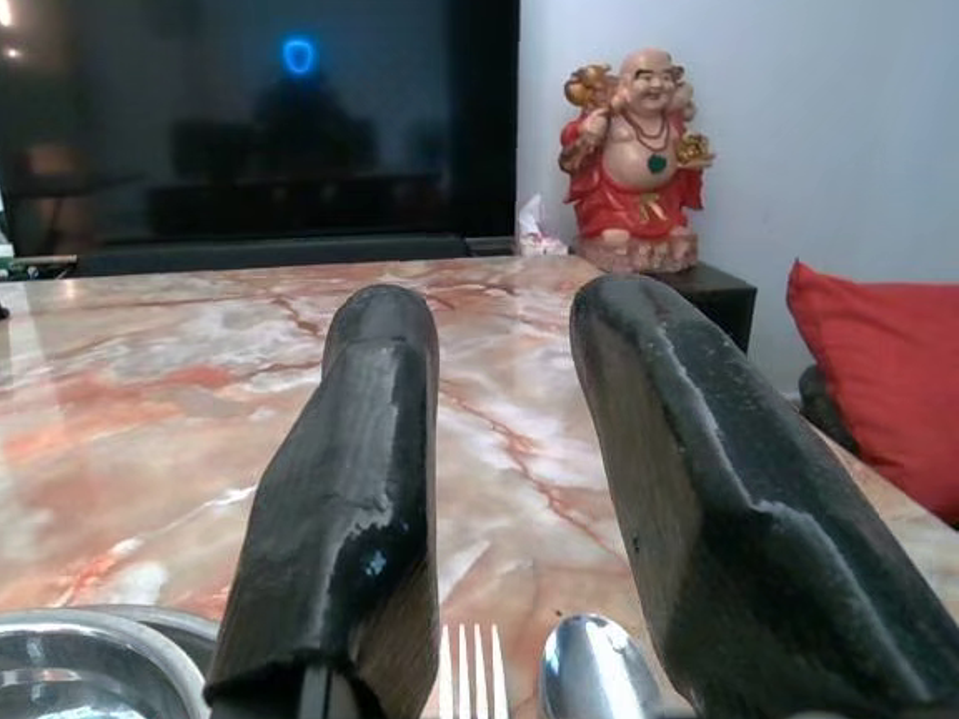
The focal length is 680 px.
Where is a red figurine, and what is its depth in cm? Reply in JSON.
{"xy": [631, 165], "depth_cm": 140.3}
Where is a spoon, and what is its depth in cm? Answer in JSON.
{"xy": [593, 673], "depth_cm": 22.5}
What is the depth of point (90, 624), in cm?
21.4
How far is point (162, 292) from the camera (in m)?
0.80
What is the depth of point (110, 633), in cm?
21.1
